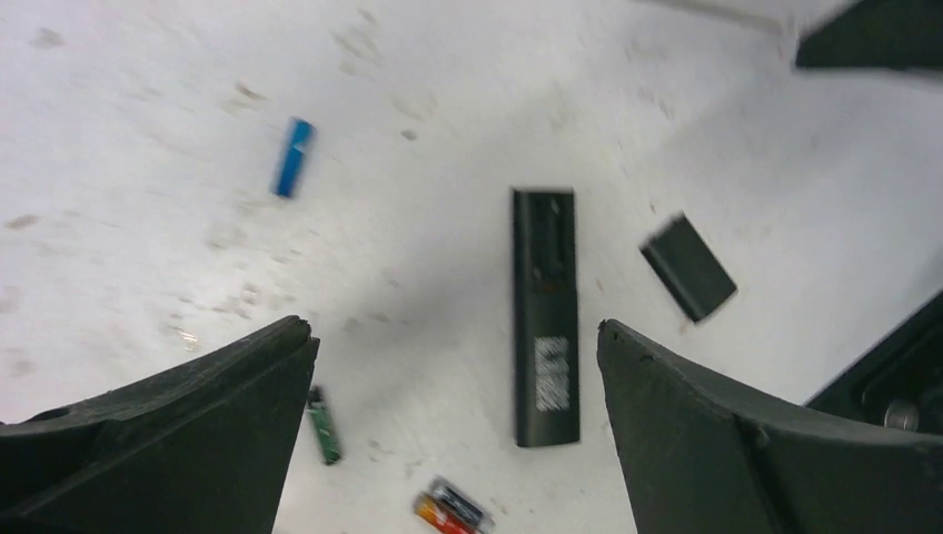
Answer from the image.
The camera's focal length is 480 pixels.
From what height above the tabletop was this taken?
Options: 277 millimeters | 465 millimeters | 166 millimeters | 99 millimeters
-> 277 millimeters
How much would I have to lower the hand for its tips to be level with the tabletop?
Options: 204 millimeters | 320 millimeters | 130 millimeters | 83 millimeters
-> 130 millimeters
